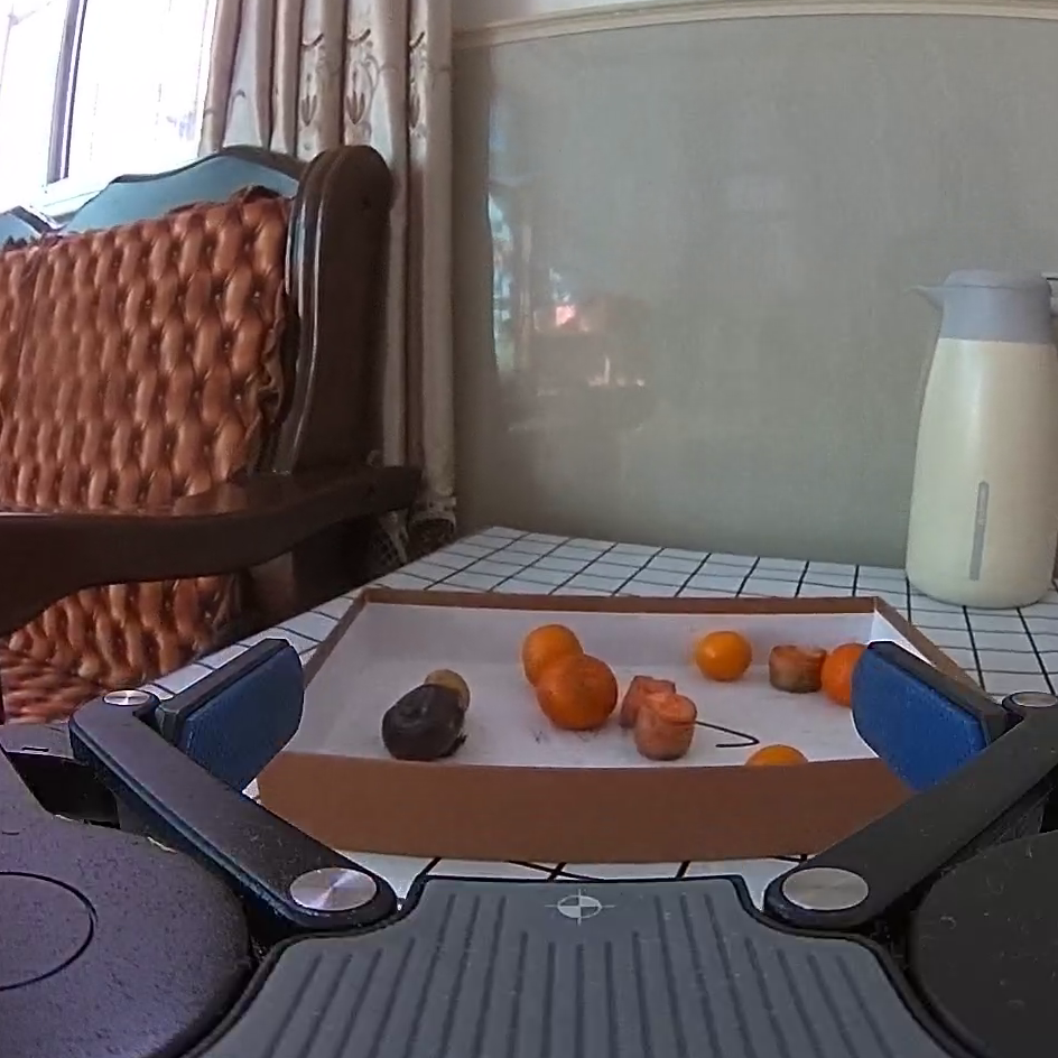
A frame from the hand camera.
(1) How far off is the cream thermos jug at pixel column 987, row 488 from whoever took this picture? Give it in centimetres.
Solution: 60.7 centimetres
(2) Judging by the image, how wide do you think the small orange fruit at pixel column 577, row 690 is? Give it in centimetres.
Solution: 4.2 centimetres
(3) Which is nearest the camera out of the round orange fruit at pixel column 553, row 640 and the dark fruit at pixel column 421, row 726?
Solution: The dark fruit
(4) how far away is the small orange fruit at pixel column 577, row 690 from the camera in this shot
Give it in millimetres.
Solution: 424 millimetres
